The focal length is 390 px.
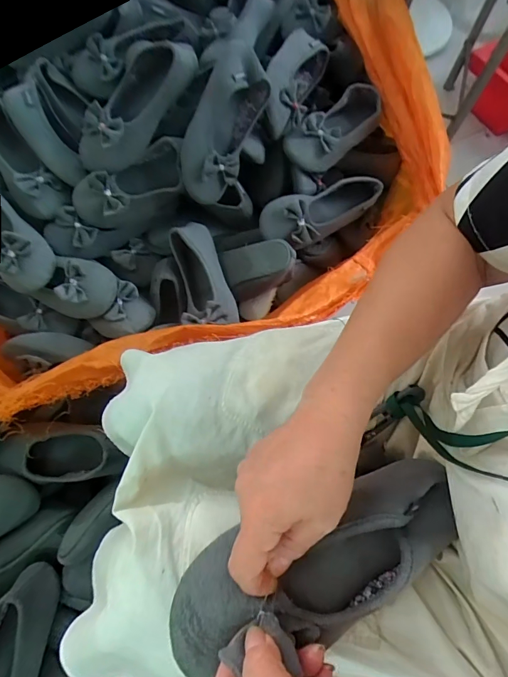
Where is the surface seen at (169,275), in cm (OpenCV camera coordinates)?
(-14.6, -10.9, 67.7)

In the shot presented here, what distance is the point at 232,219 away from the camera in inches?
30.62

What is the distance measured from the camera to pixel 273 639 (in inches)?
9.60

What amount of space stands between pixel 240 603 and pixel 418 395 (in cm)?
22.7

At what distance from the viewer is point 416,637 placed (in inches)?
11.64

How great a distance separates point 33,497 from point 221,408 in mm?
432

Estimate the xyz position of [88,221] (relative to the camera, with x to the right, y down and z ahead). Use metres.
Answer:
(-0.294, -0.208, 0.695)

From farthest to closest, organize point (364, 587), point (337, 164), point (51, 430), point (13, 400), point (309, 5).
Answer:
point (309, 5) > point (337, 164) > point (51, 430) > point (13, 400) > point (364, 587)

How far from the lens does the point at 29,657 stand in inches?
20.49

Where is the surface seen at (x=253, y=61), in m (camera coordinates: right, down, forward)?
(-0.001, -0.462, 0.651)

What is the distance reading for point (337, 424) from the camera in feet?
0.823

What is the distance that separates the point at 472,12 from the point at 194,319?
1.400 meters

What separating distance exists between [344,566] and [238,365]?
18.5cm

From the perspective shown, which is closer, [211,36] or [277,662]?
[277,662]

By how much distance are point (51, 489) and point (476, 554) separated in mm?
614

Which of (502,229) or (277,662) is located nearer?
(277,662)

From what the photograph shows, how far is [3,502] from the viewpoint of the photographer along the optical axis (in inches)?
22.76

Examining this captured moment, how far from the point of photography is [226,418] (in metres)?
0.358

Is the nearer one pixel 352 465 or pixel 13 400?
pixel 352 465

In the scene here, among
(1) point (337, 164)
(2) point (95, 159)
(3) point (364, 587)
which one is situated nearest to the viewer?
(3) point (364, 587)

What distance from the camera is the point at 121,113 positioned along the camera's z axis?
69.0cm

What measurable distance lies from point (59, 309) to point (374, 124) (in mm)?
684

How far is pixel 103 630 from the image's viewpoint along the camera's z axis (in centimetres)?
30.0
